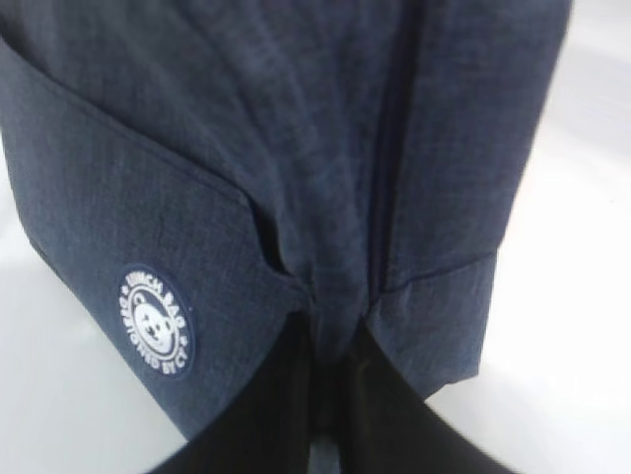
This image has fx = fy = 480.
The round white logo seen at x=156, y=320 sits 5.7 cm from the gripper's fingertips.
